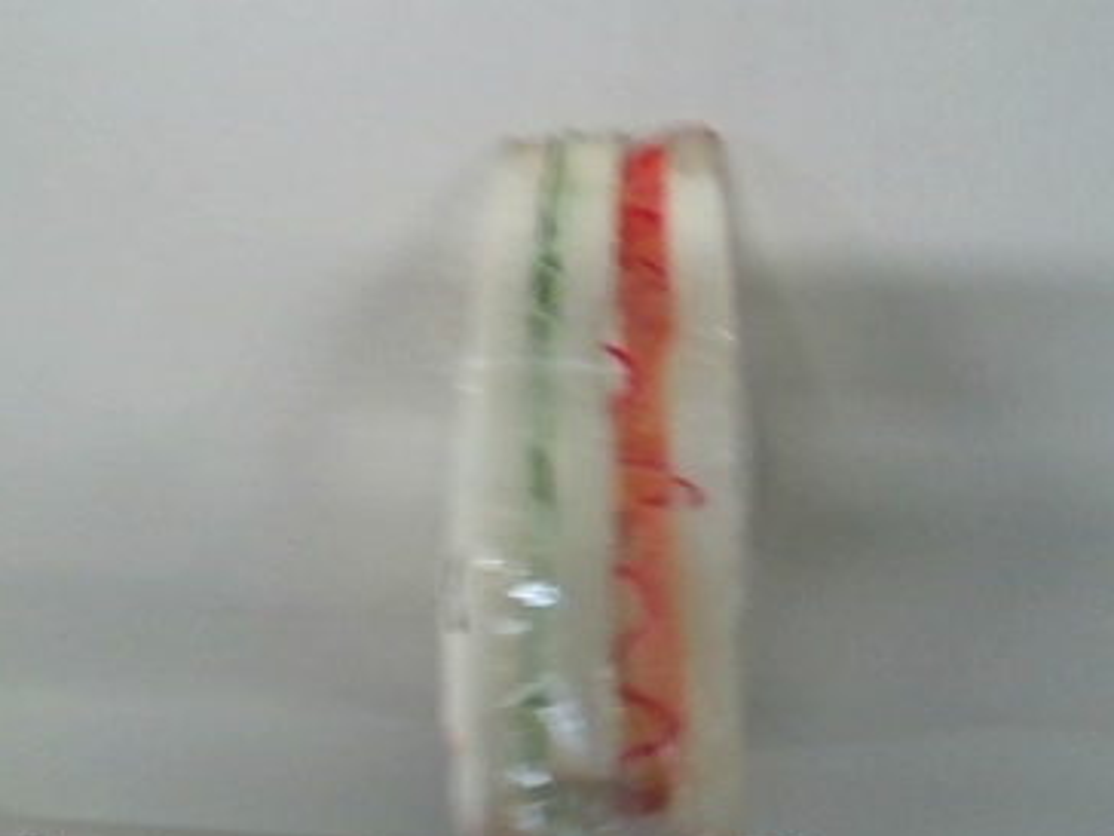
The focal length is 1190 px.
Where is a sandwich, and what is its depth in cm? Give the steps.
Location: (595, 525)
Opposite edges: (445, 526), (745, 526)
Size in pixels = 745 - 445 = 300 px
True size ≈ 5.0 cm
Distance from the camera = focal length * true size / size in pixels = 1190 * 5.0 / 300 = 19.8 cm
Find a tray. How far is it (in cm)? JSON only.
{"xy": [53, 188], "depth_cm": 26.6}
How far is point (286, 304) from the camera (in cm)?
27.2
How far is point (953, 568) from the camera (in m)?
0.28
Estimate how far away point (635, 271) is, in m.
0.21
